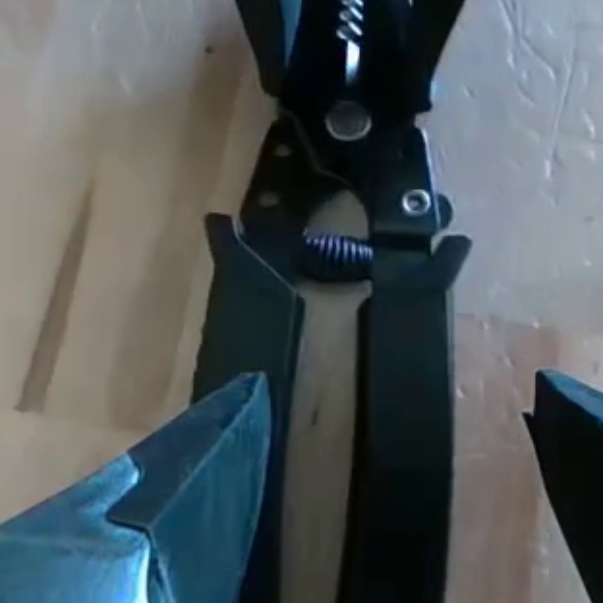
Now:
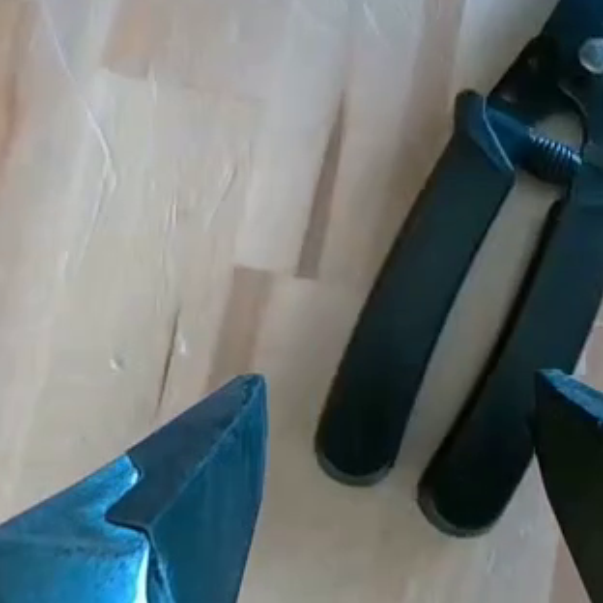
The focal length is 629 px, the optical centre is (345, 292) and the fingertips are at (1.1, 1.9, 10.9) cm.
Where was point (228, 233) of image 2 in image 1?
out of view
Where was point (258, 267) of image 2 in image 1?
out of view
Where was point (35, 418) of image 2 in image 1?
out of view
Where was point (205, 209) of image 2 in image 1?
out of view
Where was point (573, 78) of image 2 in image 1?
[329, 153]
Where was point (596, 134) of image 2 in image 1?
[377, 207]
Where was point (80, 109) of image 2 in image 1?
out of view
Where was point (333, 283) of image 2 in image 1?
[63, 417]
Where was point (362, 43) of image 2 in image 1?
[117, 120]
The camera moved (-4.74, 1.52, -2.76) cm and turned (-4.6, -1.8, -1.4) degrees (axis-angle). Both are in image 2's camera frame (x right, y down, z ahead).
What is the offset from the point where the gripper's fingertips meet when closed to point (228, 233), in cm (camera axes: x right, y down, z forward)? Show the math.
Match in image 1: out of view, so can't triangulate
Estimated depth: about 15.1 cm
Right of the camera = (x - centre x) * depth / focal length = (228 - 345) * 15.1 / 629 = -2.8 cm
Down from the camera = (y - centre y) * depth / focal length = (233 - 292) * 15.1 / 629 = -1.4 cm
From the fingertips = (right, down, depth) - fingertips = (-2.8, -1.4, 15.1) - (1.1, 1.9, 10.9) = (-3.9, -3.3, 4.2) cm
Between the fingers? no
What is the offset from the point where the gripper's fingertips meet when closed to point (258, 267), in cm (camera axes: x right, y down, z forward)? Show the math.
Match in image 1: out of view, so can't triangulate
Estimated depth: about 15.0 cm
Right of the camera = (x - centre x) * depth / focal length = (258 - 345) * 15.0 / 629 = -2.1 cm
Down from the camera = (y - centre y) * depth / focal length = (267 - 292) * 15.0 / 629 = -0.6 cm
From the fingertips = (right, down, depth) - fingertips = (-2.1, -0.6, 15.0) - (1.1, 1.9, 10.9) = (-3.2, -2.5, 4.1) cm
Between the fingers? no
